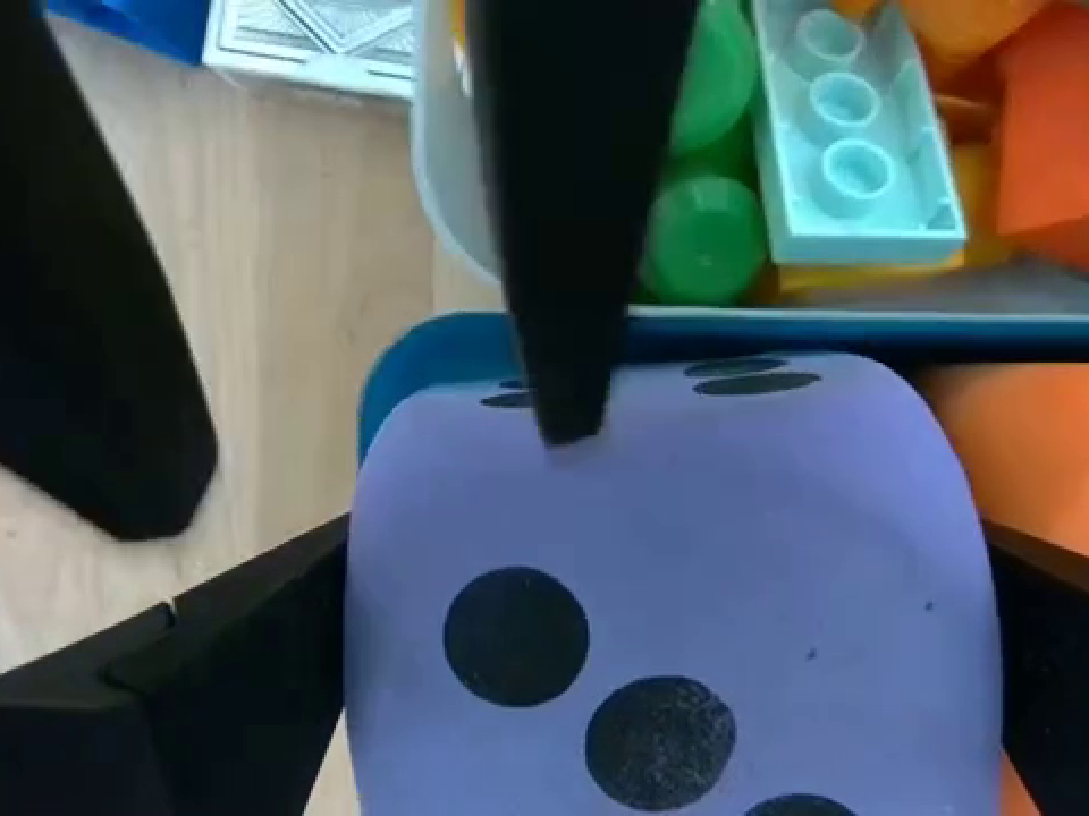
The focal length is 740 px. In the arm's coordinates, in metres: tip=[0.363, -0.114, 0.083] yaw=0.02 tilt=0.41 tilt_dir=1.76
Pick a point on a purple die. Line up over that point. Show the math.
Purple die: at (672, 619)
Where the gripper would land: (648, 537)
Gap right in the image ≈ 0.001 m
Gap up in the image ≈ -0.004 m
Image right, in the arm's axes = (cos(yaw), sin(yaw)) = (cos(0.02), sin(0.02)) = (1.000, 0.020)
Image up, in the arm's axes = (-sin(yaw), cos(yaw)) = (-0.020, 1.000)
Move = gap right × image right + gap up × image up = 0.001 × (1.000, 0.020) + (-0.004) × (-0.020, 1.000) = (0.001, -0.004) m
Target = tip + move = (0.363, -0.114) + (0.001, -0.004) = (0.364, -0.118) m
Length of the move = √(0.001² + (-0.004)²) = 0.004 m
Lined up already (within 0.02 m)? 0.004 < 0.02, so yes
